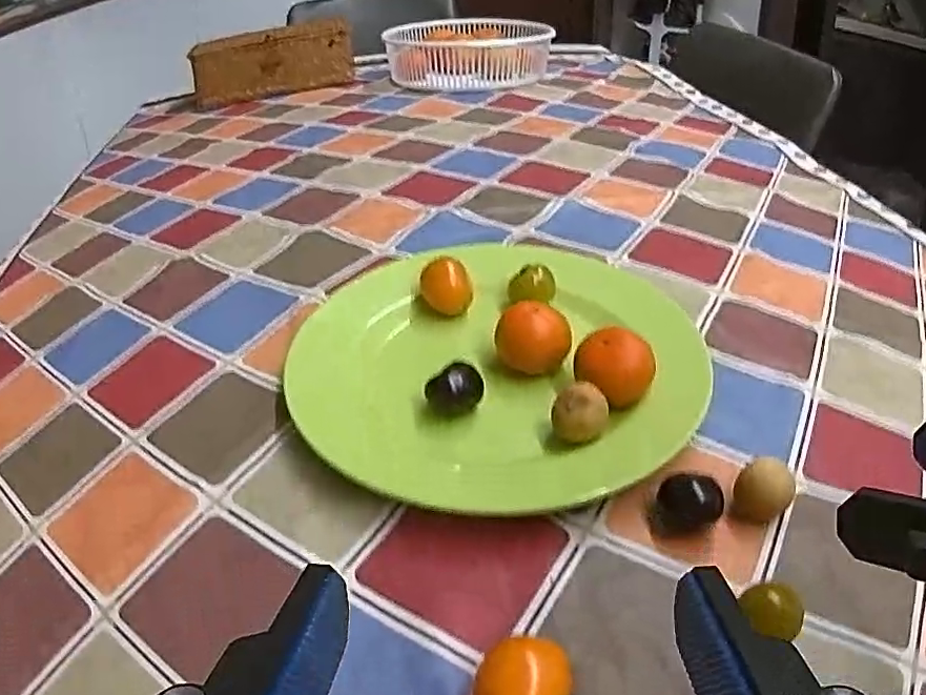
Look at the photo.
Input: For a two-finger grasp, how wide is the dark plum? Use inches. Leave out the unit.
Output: 1.2
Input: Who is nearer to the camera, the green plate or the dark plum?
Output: dark plum
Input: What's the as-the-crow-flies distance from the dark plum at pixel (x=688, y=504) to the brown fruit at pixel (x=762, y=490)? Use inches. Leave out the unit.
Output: 1.4
